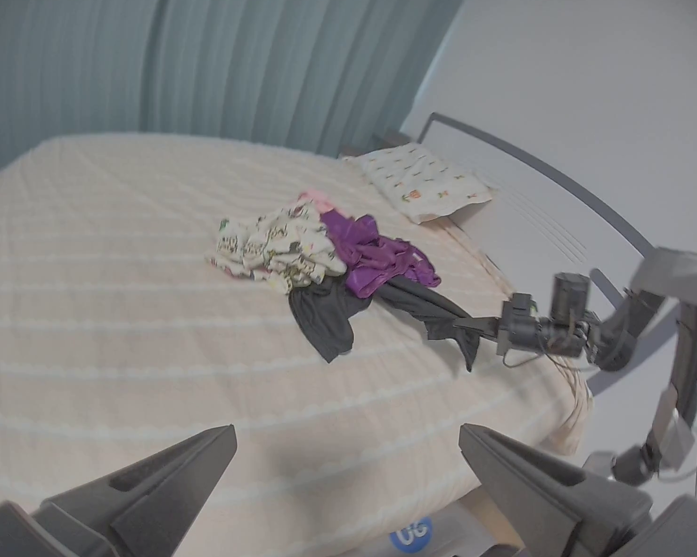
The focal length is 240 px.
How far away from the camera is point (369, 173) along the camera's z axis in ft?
3.776

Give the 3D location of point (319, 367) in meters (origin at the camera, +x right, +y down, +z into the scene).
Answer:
(-0.042, 0.130, 0.340)

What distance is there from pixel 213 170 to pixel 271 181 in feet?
0.666

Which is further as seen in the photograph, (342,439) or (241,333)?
(241,333)

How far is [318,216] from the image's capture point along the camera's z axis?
496mm

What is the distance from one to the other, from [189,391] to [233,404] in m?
0.058

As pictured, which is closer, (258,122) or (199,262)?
(199,262)

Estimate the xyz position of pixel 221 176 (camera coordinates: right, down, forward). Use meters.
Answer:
(-0.399, -0.332, 0.705)

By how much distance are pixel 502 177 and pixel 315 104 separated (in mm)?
1151

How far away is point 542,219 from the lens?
2.395ft

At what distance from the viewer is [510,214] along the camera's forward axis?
33.34 inches

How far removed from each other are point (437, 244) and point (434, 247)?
0.155ft

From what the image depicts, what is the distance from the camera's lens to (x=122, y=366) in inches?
8.95

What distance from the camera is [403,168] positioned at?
1.118 m

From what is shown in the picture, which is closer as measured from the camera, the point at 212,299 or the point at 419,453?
the point at 419,453

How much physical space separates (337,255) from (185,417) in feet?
1.140

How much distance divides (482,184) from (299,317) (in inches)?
37.65

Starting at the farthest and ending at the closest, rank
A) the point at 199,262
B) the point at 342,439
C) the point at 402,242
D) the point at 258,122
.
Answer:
the point at 258,122 → the point at 402,242 → the point at 199,262 → the point at 342,439

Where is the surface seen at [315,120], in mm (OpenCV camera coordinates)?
(-201, -1011, 1426)

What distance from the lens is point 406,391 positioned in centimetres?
36.0

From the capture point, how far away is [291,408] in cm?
27.9

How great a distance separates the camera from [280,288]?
1.389ft

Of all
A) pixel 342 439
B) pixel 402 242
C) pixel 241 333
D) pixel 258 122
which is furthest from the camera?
pixel 258 122
